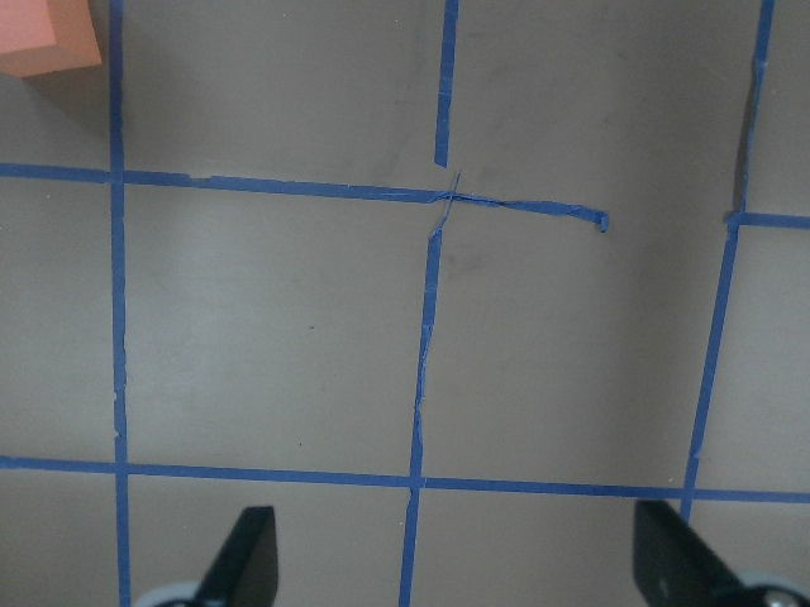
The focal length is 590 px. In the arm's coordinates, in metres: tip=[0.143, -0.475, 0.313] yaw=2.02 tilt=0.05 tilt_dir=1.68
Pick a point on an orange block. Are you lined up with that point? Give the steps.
Orange block: pixel (46, 34)
Where the gripper would land: (409, 330)
Offset right in the image: about -0.228 m
Offset up in the image: about 0.210 m
Image right, in the arm's axes = (cos(yaw), sin(yaw)) = (cos(2.02), sin(2.02)) = (-0.434, 0.901)
Image up, in the arm's axes = (-sin(yaw), cos(yaw)) = (-0.901, -0.434)
Move = offset right * image right + offset up * image up = -0.228 * (-0.434, 0.901) + 0.210 * (-0.901, -0.434) = (-0.090, -0.297) m
New position = tip + move = (0.143, -0.475) + (-0.090, -0.297) = (0.053, -0.772) m
Length of the move = sqrt((-0.090)^2 + (-0.297)^2) = 0.310 m
Lined up (within 0.02 m)? 0.310 >= 0.02, so no
